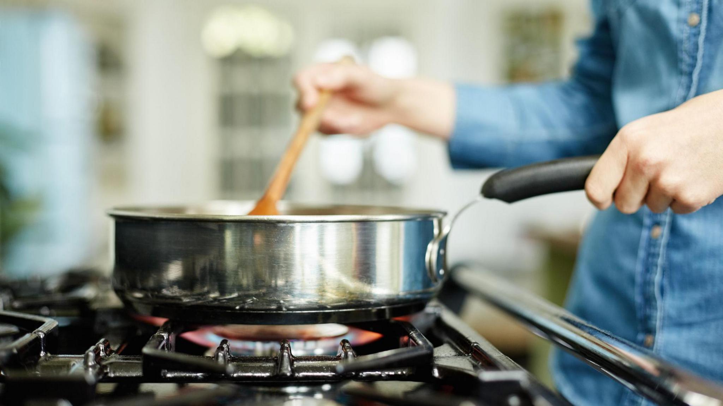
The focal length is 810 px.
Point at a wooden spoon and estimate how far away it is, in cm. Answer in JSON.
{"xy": [293, 155], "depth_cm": 74.3}
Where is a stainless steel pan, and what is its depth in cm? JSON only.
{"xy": [296, 254], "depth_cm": 53.8}
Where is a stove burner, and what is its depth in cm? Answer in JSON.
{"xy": [279, 333], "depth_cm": 59.2}
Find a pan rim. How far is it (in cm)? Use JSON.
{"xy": [235, 217], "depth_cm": 53.5}
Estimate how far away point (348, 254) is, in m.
0.55
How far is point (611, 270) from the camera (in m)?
0.74
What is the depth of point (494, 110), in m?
0.84
